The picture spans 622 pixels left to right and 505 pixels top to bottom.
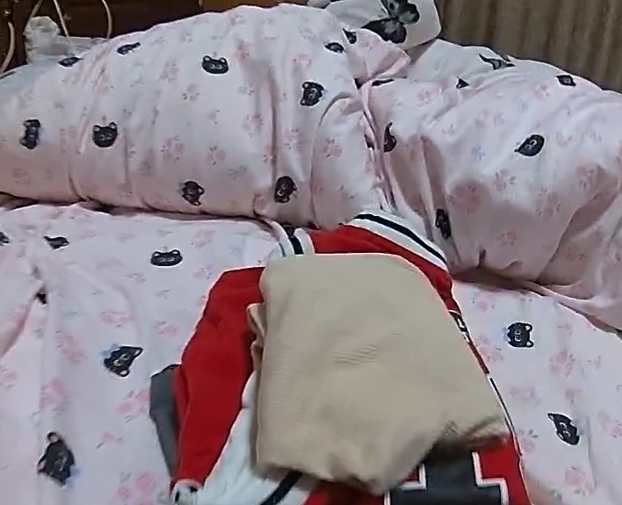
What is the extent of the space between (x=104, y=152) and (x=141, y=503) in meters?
0.431

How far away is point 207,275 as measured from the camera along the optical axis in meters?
0.501

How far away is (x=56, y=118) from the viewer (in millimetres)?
568

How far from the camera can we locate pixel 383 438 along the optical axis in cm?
22.4

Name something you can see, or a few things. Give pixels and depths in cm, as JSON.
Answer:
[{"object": "beige knit garment", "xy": [365, 378], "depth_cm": 25.0}]

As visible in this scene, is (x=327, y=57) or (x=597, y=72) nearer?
(x=327, y=57)

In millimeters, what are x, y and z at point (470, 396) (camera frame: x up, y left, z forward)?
(-66, -78, 245)

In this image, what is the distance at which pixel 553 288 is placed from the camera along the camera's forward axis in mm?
533

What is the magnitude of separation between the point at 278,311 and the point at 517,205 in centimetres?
29.8

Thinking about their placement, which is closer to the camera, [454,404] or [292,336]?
[454,404]

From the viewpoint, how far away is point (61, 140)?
56.7cm

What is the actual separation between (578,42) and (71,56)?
183.8 centimetres

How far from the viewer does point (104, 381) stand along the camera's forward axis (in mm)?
343

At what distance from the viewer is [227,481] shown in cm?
21.7

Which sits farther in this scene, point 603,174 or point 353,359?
point 603,174

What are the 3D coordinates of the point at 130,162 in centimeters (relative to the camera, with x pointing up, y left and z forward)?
(10.8, 19.8, 58.3)

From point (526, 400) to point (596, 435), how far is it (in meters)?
0.065

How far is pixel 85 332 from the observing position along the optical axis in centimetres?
38.1
